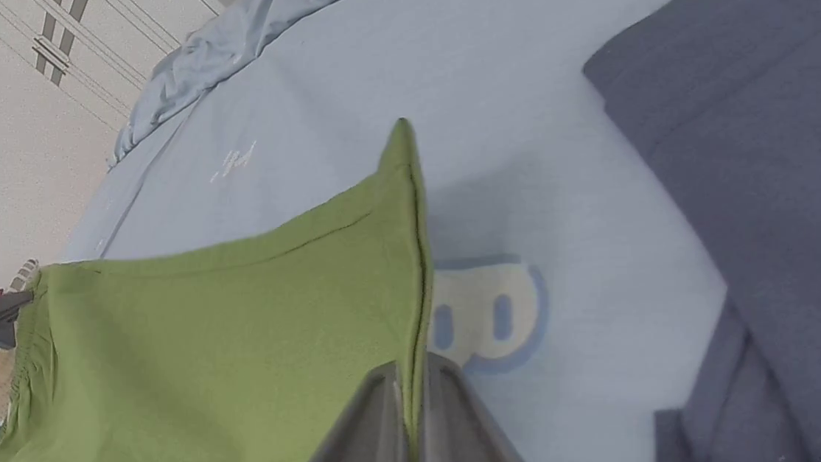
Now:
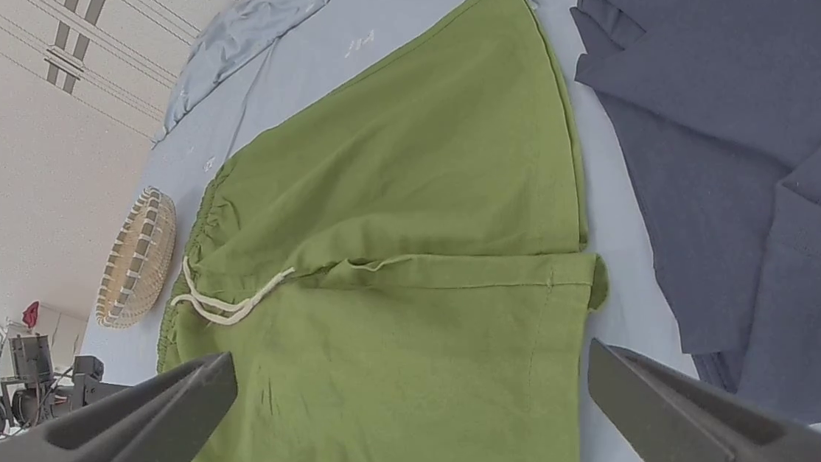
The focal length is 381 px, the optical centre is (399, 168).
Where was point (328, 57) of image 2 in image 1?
[205, 165]
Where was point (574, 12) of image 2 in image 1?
[674, 457]
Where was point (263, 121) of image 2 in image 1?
[134, 228]
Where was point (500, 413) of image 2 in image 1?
out of view
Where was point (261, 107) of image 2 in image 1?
[145, 201]
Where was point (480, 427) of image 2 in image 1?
out of view
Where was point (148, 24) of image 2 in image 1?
[130, 29]
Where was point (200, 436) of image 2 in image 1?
on the gripper
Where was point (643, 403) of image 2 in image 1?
on the gripper
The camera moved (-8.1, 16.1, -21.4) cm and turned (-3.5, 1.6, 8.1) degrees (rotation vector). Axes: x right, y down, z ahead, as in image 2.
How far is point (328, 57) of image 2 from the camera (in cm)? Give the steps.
In image 1: (205, 165)
Lens distortion: too large to triangulate
Depth by eye ≈ 53.0 cm
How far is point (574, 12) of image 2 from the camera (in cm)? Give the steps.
In image 1: (674, 457)
Lens distortion: too large to triangulate
Depth by eye ≈ 26.6 cm
